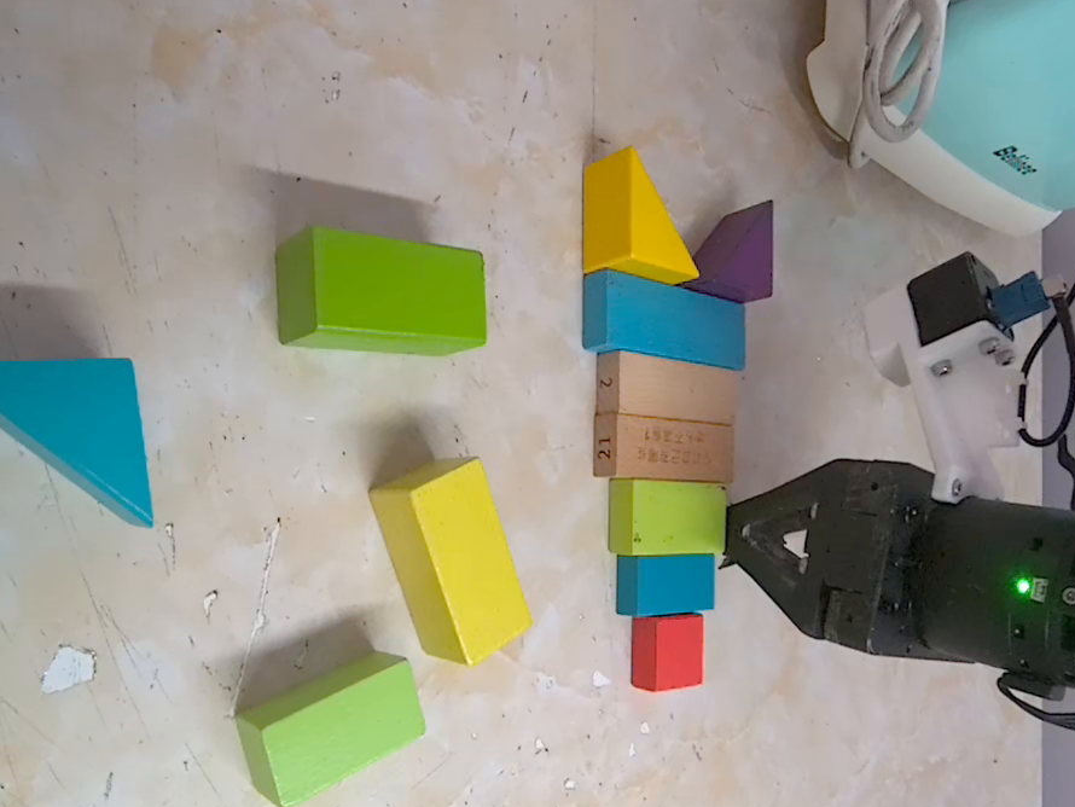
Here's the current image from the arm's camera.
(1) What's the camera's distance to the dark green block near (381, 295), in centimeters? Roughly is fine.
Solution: 25cm
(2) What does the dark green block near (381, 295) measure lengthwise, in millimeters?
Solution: 65mm
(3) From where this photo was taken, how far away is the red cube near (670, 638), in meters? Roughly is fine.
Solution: 0.35m
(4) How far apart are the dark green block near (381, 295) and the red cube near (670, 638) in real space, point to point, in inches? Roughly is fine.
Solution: 7in
